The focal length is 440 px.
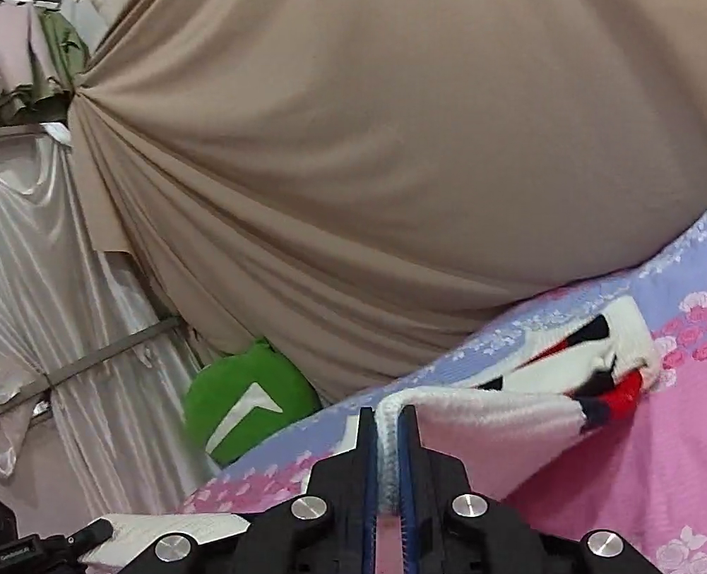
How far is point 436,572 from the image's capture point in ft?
0.223

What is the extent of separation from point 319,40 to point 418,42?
0.175m

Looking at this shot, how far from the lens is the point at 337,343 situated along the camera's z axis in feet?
3.210

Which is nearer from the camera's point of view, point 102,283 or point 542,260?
point 542,260

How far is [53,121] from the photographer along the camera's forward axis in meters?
1.139

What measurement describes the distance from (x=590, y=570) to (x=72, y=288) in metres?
1.258

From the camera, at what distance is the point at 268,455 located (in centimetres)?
88.3

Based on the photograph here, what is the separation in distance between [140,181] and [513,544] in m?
1.175

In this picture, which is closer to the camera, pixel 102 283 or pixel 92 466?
pixel 92 466

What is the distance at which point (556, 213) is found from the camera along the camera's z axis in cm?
61.0

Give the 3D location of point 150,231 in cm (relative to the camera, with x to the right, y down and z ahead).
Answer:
(-55.7, -15.3, 109.8)

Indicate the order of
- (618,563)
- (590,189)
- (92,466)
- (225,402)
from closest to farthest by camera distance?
1. (618,563)
2. (590,189)
3. (92,466)
4. (225,402)

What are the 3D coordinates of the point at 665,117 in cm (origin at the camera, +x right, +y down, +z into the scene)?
(43.3, -24.5, 46.5)

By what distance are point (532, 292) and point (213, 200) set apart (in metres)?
0.685

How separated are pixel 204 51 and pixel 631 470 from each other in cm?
98.6

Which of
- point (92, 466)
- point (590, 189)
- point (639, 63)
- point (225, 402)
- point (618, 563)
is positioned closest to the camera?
point (618, 563)

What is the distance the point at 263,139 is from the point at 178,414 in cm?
77.9

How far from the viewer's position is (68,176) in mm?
1130

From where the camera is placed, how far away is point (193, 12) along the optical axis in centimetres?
79.0

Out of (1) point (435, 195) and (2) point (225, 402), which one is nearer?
(1) point (435, 195)

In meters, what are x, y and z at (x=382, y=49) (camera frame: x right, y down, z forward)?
(0.040, -0.376, 0.616)

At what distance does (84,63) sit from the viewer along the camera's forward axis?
112.0 cm

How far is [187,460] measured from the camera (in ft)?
3.462
